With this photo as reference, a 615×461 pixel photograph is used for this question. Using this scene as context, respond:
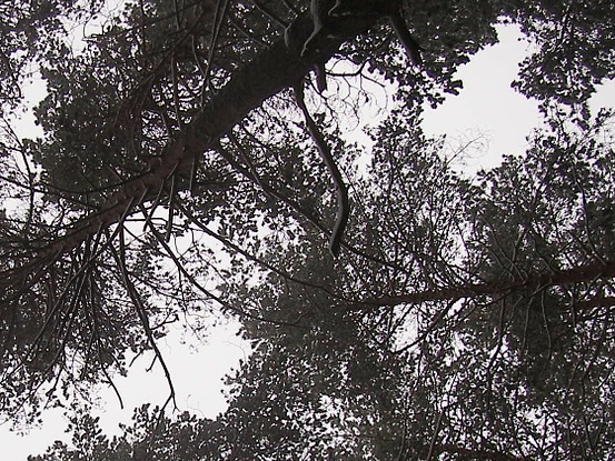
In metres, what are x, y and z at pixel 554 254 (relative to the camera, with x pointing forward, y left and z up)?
(5.97, -2.03, -0.26)

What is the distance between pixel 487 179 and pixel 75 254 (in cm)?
498

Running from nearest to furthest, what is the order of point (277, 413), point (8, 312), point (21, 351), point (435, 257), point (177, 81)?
1. point (177, 81)
2. point (8, 312)
3. point (21, 351)
4. point (435, 257)
5. point (277, 413)

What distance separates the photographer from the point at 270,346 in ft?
26.8

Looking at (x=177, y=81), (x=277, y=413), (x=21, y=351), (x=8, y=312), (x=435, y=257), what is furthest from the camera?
(x=277, y=413)

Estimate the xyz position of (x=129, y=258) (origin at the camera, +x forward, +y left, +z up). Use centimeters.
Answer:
(634, 186, -29)

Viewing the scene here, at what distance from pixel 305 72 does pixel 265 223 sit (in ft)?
12.2

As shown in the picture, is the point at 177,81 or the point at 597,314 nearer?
the point at 177,81

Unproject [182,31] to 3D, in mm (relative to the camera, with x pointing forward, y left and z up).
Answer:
(3504, 702, 1065)

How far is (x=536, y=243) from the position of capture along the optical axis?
5894 millimetres

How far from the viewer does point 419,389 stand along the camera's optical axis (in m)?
6.17

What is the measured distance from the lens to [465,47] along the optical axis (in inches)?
282

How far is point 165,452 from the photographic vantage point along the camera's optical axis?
324 inches

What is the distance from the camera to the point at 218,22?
236 cm

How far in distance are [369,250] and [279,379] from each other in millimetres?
2140

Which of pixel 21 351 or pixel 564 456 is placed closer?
pixel 21 351

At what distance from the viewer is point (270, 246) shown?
7596 millimetres

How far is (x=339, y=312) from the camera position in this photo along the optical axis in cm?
694

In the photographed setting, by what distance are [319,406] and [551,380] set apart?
2.55 metres

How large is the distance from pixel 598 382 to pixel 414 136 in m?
3.00

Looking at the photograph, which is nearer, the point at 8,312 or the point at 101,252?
the point at 101,252

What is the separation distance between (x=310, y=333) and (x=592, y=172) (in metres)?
3.16

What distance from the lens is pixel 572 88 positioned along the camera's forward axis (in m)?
7.41
